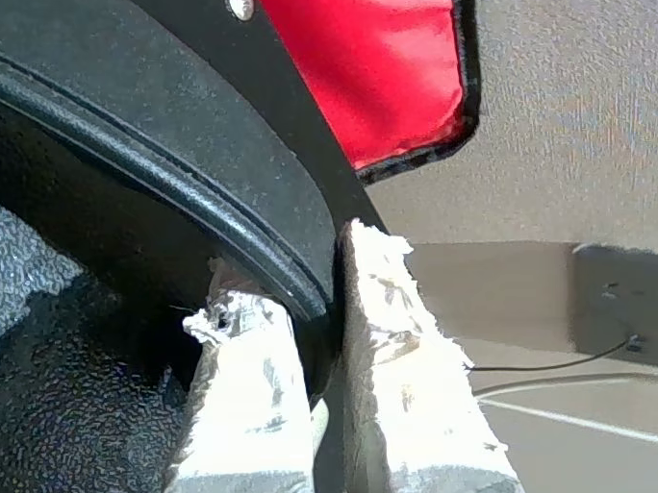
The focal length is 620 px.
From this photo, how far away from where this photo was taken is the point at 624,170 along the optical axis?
36.7 centimetres

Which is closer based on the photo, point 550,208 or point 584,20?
point 584,20

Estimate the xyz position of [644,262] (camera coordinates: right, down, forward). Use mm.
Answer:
(205, 12, 434)

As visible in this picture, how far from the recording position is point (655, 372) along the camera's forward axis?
1.896 feet

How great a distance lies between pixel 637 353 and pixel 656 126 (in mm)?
271

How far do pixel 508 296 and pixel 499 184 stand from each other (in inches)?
5.78

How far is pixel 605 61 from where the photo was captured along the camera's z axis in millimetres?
309

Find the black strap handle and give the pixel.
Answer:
[182, 162]

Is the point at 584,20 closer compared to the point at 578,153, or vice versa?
the point at 584,20

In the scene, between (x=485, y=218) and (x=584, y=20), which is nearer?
(x=584, y=20)

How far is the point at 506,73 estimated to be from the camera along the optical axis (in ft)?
1.068

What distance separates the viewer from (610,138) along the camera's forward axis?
0.350 m

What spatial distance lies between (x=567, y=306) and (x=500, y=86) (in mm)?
235

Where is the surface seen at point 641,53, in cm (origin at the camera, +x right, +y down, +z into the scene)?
(13.9, -8.6, 30.1)

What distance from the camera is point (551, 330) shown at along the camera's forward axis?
546 millimetres

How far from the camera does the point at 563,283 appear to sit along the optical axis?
1.573ft

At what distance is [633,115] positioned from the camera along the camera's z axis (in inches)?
13.08

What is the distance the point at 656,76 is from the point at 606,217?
0.116 m
